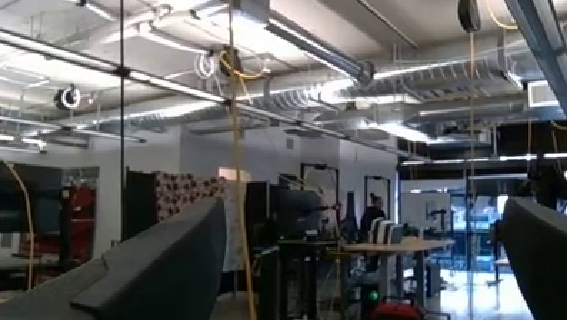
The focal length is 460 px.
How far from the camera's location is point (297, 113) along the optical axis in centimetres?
512.5

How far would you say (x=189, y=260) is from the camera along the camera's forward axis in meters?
0.09

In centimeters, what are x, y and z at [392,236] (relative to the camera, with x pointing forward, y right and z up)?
(454.4, 108.7, -75.7)

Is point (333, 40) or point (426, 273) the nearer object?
point (333, 40)

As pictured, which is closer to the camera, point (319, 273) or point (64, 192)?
point (64, 192)

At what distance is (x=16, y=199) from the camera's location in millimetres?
2372

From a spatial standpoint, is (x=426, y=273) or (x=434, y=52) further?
(x=426, y=273)

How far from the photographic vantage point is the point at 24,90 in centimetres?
516.7

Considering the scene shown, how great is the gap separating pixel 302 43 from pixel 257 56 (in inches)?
46.45

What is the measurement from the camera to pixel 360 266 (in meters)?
4.77

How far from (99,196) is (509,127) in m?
4.45

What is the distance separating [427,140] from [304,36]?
2.22 meters

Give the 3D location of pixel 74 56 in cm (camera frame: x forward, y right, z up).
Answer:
(355.6, -153.5, 77.2)

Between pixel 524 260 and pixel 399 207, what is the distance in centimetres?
503.6

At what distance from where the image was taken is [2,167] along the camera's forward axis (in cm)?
236.2

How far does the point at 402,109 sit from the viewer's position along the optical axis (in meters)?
4.90

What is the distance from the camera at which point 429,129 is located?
501.9 centimetres

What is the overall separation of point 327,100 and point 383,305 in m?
2.02

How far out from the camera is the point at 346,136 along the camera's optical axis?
16.471ft

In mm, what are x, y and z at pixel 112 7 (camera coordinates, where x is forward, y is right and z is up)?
(3482, -1247, 1120)

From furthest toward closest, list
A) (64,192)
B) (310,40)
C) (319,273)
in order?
(319,273)
(310,40)
(64,192)

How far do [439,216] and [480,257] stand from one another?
58.9 cm

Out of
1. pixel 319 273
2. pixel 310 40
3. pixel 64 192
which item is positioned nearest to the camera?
pixel 64 192
